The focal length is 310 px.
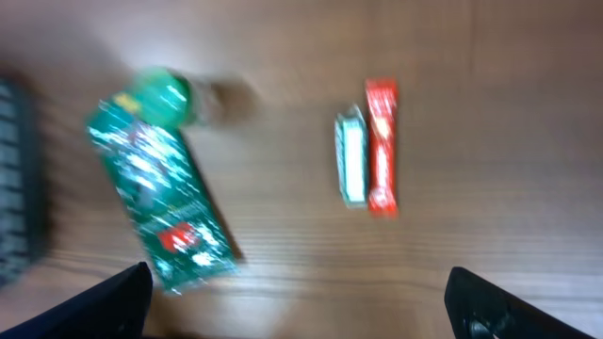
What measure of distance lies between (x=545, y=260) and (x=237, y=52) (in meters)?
0.443

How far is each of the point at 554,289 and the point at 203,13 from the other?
541 mm

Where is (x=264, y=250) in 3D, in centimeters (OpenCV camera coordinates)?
(-4.8, 11.4, 42.7)

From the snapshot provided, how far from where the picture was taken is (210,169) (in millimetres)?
428

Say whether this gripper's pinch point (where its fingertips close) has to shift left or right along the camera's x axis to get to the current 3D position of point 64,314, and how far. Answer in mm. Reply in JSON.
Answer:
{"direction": "left", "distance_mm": 48}

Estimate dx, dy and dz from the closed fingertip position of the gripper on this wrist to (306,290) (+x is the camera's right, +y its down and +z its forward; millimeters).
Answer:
(11, 134, 327)

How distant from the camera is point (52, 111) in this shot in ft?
1.574

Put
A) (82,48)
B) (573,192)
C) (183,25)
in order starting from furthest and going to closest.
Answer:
(82,48), (183,25), (573,192)

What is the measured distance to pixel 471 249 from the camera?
0.361 meters

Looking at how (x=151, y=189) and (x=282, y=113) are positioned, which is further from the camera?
(x=151, y=189)

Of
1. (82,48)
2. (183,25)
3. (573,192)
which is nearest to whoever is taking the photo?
(573,192)

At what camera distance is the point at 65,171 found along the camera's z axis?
492 mm

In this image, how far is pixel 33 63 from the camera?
47.4 cm

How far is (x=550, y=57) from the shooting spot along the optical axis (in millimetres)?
314

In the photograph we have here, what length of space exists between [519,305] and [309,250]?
354 millimetres

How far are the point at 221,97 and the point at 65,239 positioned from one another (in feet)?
1.249

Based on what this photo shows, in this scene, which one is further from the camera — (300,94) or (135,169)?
(135,169)

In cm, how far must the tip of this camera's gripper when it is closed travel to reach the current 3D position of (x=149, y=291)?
4.7

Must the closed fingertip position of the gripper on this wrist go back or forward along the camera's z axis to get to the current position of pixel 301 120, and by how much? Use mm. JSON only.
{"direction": "forward", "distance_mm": 291}

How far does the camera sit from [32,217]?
19.71 inches

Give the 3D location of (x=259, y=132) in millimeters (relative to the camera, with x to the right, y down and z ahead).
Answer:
(-51, -47, 402)

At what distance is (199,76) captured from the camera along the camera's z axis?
0.411m

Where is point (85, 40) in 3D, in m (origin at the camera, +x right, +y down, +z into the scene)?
(-0.314, -0.189, 0.446)

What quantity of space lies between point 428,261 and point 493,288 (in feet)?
1.087

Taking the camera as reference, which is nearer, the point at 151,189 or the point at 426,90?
the point at 426,90

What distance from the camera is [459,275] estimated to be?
8.8cm

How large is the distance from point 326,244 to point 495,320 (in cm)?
33.9
